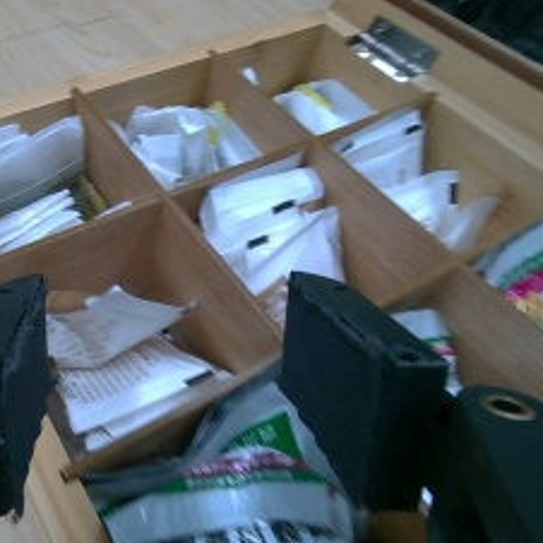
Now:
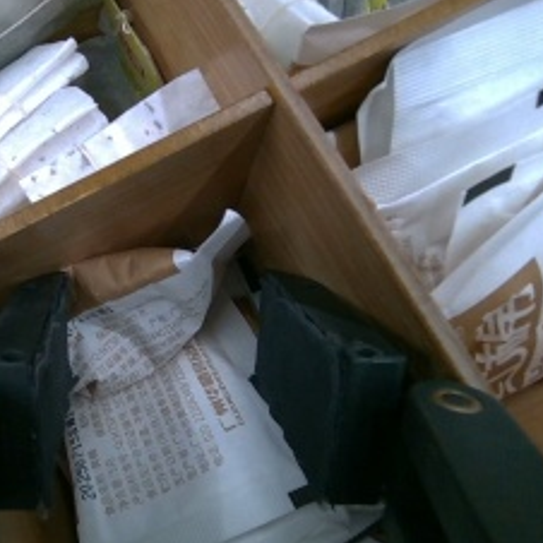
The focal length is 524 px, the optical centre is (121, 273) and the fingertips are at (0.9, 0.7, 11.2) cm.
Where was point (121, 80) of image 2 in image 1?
[88, 211]
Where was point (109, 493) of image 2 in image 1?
[84, 396]
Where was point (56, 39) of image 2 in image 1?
[58, 190]
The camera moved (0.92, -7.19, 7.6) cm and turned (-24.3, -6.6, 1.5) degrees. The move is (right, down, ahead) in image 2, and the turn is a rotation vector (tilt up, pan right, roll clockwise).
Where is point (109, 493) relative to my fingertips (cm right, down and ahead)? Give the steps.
In image 1: (84, 396)
Lens distortion: small
Corrected for the turn = (84, 396) rotated by (24.3, 6.6, -1.5) degrees = (146, 170)
Disparity in y = 170 − 493 = -323 px
Pixels from centre = 170 − 273 = -103 px
Depth = (focal length × move down − pixels from centre × move ahead) / disparity = (524 × (-7.19) − (-103) × 7.6) / (-323) = (-3767.56 − (-782.8)) / (-323) = -2984.76 / (-323) = 9.2 cm
Right of the camera = (x − centre x) × depth / focal length = (109 − 121) × 9.2 / 524 = -0.2 cm
Down from the camera = (y − centre y) × depth / focal length = (493 − 273) × 9.2 / 524 = 3.9 cm
From the fingertips = (right, down, depth) − fingertips = (-0.2, 3.9, 9.2) − (0.9, 0.7, 11.2) = (-1.1, 3.2, -2.0) cm
Is that point where the fingertips would close? no
